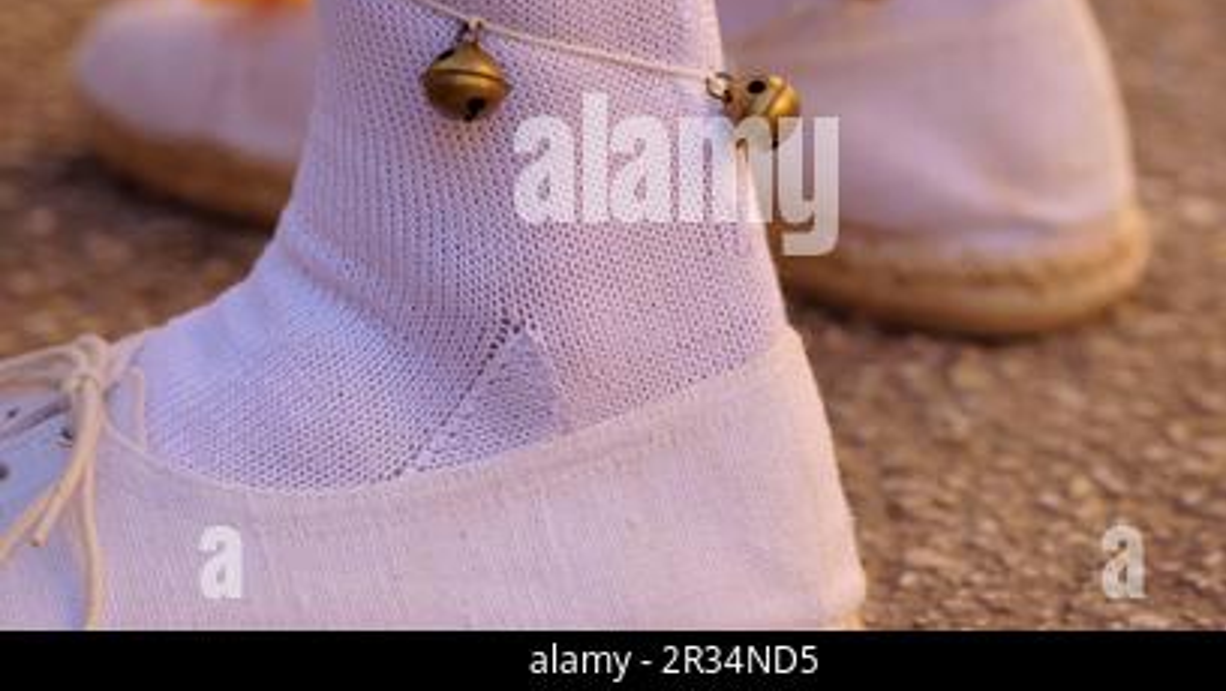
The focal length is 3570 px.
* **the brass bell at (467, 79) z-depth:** 0.645 m.
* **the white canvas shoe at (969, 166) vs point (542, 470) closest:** Point (542, 470).
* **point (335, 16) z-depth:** 0.670 m.
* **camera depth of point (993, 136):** 0.842 m.
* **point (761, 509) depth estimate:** 0.671 m.
